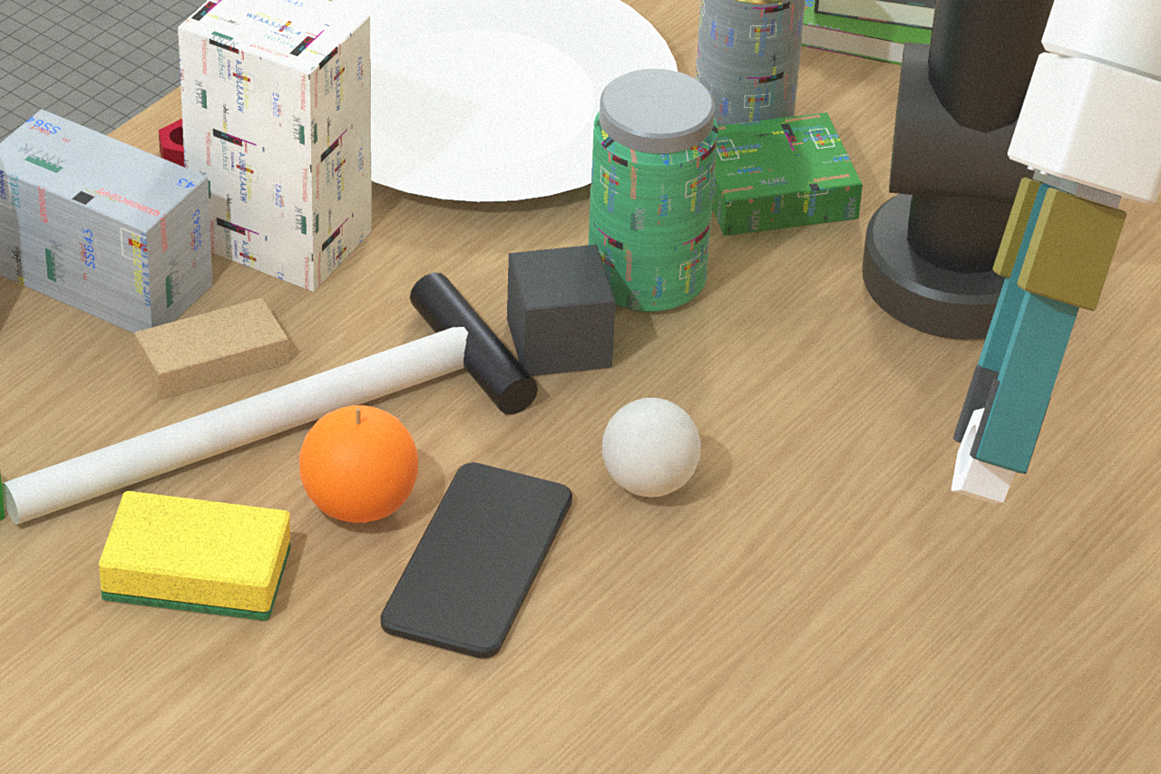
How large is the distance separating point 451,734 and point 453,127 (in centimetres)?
53.1

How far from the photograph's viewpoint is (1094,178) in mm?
1523

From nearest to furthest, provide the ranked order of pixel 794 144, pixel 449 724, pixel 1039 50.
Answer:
pixel 449 724
pixel 1039 50
pixel 794 144

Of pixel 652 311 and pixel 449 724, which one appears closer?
pixel 449 724

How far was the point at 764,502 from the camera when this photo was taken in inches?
80.09

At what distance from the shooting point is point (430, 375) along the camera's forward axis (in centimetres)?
209.1

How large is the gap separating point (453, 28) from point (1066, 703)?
0.699m

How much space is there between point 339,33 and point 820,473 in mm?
384

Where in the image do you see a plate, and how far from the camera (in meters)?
(495, 91), 2.315 meters

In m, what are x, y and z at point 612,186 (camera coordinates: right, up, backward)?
(0.019, 0.119, -2.098)

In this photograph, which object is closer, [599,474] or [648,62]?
[599,474]

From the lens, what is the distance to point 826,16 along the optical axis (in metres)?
2.367

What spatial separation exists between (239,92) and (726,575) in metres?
0.411

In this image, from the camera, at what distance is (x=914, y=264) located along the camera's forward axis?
7.044 ft

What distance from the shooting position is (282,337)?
209.7 cm

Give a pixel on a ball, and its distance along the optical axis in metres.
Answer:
(651,447), 1.996 metres

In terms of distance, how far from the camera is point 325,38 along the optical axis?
81.80 inches

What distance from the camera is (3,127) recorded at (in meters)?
3.792

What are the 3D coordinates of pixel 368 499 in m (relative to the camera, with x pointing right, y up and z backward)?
(-0.118, -0.063, -1.974)
